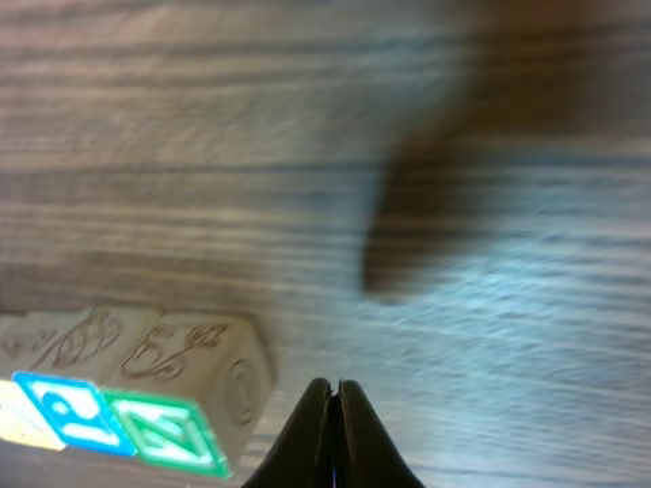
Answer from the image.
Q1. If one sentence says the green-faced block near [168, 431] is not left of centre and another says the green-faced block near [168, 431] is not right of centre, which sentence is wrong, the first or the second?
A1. The first.

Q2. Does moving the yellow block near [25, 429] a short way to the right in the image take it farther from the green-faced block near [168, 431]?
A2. No.

